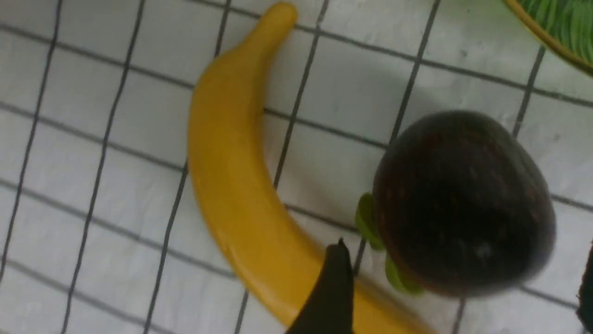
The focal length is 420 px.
Between the surface at (x=523, y=232) and the surface at (x=435, y=27), the one lying at greater depth is the surface at (x=435, y=27).
How much farther the surface at (x=128, y=91) is than the surface at (x=416, y=306) from the camera: 3.4 centimetres.
The surface at (x=406, y=126) sits 19.6 centimetres from the camera.
The surface at (x=395, y=221) lies at roughly 15.1 centimetres from the camera.
As the crow flies, the surface at (x=416, y=306) to the surface at (x=128, y=91) is 18.4 centimetres.
Between the surface at (x=395, y=221) and the surface at (x=435, y=27), the distance is 9.9 centimetres.
The distance from the camera to the surface at (x=302, y=112) is 20.7 centimetres.
